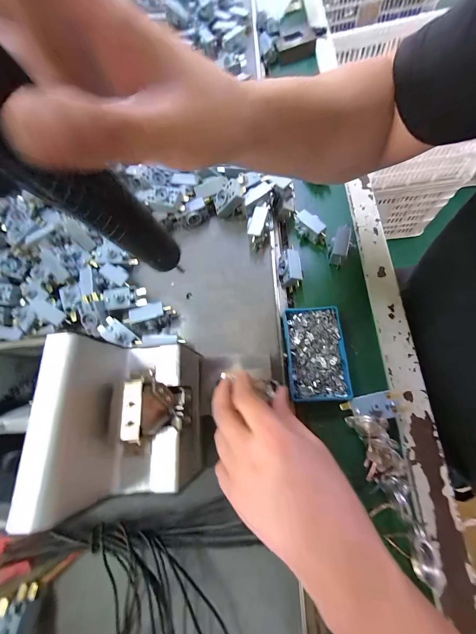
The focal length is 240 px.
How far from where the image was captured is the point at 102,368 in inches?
8.63

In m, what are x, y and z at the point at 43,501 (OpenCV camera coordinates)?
(-0.127, 0.120, 0.159)

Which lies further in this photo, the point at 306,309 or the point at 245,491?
the point at 306,309

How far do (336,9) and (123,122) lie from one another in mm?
1376

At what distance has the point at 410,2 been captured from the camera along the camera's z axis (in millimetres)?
882

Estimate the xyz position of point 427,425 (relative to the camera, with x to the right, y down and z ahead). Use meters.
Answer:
(0.216, 0.124, 0.278)

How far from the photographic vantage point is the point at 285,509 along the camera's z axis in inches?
5.88

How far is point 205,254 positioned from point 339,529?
1.057ft

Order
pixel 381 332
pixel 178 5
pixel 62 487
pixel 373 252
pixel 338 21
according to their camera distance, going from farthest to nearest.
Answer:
pixel 338 21
pixel 178 5
pixel 373 252
pixel 381 332
pixel 62 487

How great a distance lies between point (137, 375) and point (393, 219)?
3.715 feet

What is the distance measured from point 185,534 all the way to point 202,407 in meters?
0.11

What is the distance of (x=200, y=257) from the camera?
0.35 metres

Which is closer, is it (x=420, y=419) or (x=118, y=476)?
(x=118, y=476)

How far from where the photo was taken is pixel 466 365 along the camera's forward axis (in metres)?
0.38

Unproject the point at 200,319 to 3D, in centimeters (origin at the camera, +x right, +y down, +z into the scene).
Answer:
(-5.2, 0.4, 33.7)

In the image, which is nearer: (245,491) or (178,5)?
(245,491)

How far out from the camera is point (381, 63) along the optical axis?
0.21 m

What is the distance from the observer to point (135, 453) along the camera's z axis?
21.2cm

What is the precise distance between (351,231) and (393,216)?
81.7 cm

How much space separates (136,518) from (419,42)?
0.50 metres

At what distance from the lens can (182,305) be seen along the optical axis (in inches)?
13.64

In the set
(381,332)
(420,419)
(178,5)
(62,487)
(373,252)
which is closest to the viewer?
(62,487)

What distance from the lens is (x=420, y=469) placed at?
0.26 metres
